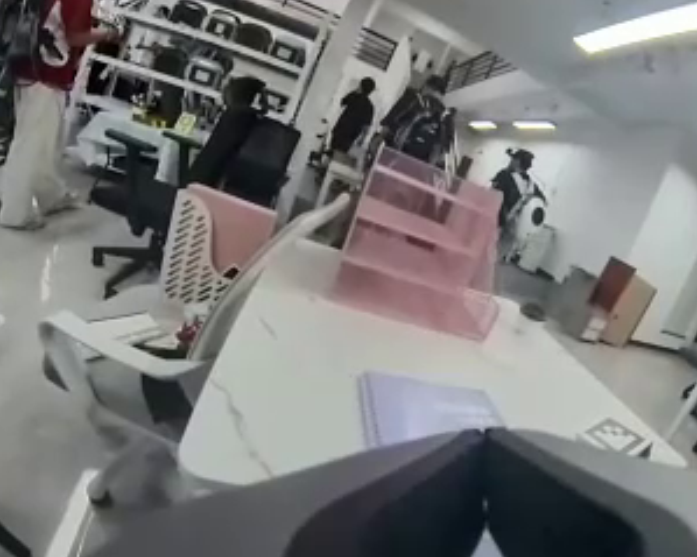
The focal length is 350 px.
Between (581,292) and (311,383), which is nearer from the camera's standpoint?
(311,383)

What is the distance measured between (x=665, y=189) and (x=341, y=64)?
3955 millimetres

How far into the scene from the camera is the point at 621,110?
323.8cm

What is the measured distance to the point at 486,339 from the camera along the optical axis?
26.28 inches

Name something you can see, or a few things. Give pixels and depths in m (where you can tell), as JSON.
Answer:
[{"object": "notebook", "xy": [425, 406], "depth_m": 0.419}, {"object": "organizer", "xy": [413, 238]}]

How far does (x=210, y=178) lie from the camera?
173.4 centimetres

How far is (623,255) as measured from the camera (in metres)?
3.323

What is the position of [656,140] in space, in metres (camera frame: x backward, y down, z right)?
(-2.943, -1.708, 3.567)

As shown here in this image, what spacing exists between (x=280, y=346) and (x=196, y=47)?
3489 mm

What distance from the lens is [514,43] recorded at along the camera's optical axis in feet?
10.129

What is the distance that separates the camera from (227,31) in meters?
2.811

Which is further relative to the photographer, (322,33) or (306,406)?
(322,33)

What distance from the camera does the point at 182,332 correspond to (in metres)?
0.766

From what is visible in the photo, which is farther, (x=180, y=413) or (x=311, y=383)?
(x=180, y=413)

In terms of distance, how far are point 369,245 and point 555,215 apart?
4.933 m

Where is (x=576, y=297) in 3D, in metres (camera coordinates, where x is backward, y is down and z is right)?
(-3.462, 0.247, 2.587)

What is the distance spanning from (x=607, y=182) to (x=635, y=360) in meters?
2.385

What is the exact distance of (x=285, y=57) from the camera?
2.886 m
